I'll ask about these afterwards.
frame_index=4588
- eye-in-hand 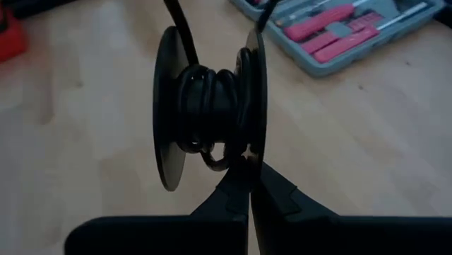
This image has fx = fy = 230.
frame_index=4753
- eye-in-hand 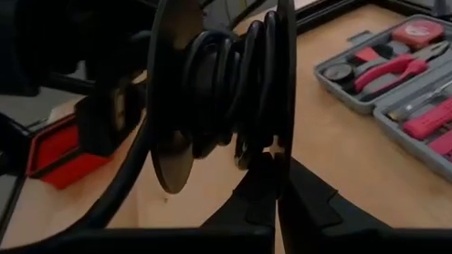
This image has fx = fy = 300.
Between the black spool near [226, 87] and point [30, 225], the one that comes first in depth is the black spool near [226, 87].
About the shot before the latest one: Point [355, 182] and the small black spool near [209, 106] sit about 18.5 cm from each other.
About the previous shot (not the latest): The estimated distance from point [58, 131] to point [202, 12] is 27.7 cm.
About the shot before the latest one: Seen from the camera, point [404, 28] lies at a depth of 28.1 cm.
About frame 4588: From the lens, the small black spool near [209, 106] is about 9.8 cm away.
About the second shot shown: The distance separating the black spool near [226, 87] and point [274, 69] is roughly 1.8 cm.
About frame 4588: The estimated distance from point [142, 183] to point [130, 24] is 28.4 cm.
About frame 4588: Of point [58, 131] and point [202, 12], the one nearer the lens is point [58, 131].
